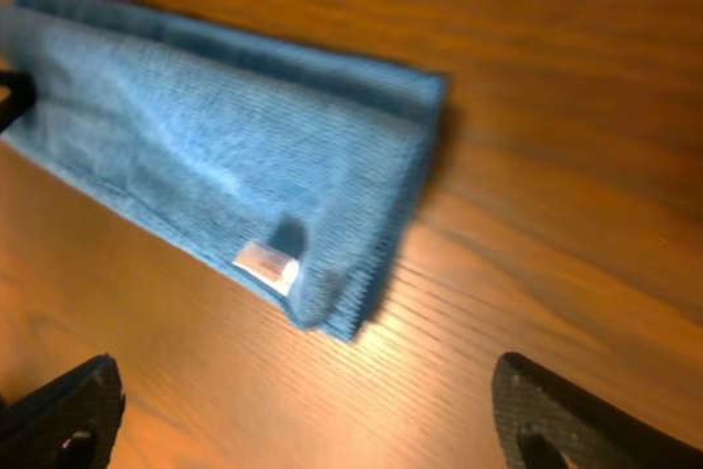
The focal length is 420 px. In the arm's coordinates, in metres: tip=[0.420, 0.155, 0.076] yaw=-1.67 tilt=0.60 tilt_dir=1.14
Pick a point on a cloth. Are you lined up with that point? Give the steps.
Cloth: at (240, 136)
Spot straight below the gripper: (421, 277)
Error right in the image ≈ -0.077 m
Error up in the image ≈ 0.053 m
Image right, in the arm's axes = (cos(yaw), sin(yaw)) = (cos(-1.67), sin(-1.67)) = (-0.099, -0.995)
Image up, in the arm's axes = (-sin(yaw), cos(yaw)) = (0.995, -0.099)
Move = error right × image right + error up × image up = -0.077 × (-0.099, -0.995) + 0.053 × (0.995, -0.099) = (0.060, 0.071) m
Goal = tip + move = (0.420, 0.155) + (0.060, 0.071) = (0.480, 0.226) m
Length of the move = √(0.060² + 0.071²) = 0.093 m
Lined up (within 0.02 m)? 0.093 ≥ 0.02, so no
